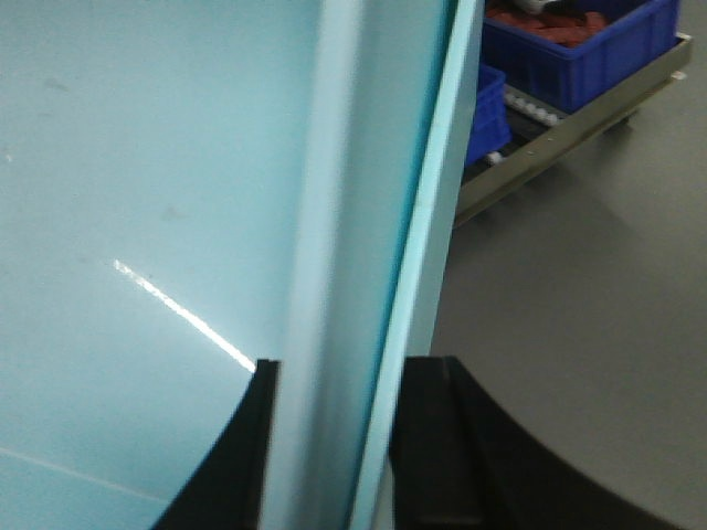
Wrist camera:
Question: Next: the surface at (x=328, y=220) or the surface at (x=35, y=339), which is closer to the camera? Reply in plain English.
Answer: I'd say the surface at (x=328, y=220).

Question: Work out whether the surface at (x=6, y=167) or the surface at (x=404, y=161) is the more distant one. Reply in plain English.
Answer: Farther: the surface at (x=6, y=167)

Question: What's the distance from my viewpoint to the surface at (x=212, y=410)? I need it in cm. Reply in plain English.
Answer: The camera is 20.1 centimeters from the surface at (x=212, y=410).

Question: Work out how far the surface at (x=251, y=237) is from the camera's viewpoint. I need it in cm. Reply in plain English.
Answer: About 19.3 centimeters from the camera.

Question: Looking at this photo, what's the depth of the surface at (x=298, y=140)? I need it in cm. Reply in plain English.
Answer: The depth is 19.2 centimeters.

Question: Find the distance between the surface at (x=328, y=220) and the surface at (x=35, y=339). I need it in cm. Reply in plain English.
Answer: Around 18.4 centimeters, point to point.

